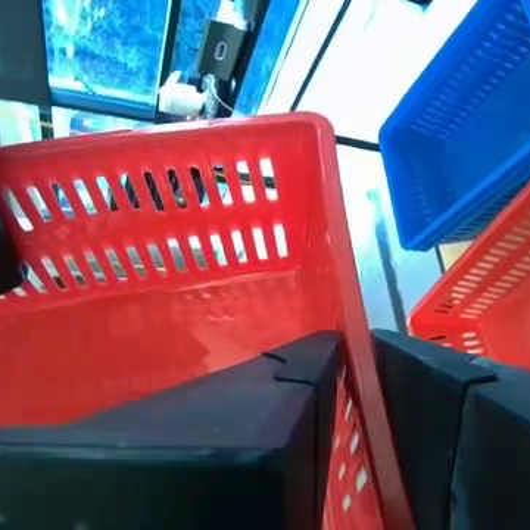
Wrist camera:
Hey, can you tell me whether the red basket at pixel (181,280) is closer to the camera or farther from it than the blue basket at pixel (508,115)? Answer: closer
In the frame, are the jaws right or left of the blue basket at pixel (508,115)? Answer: left
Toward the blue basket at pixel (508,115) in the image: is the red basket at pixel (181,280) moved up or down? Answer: up
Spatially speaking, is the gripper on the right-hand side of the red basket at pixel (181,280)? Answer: Yes
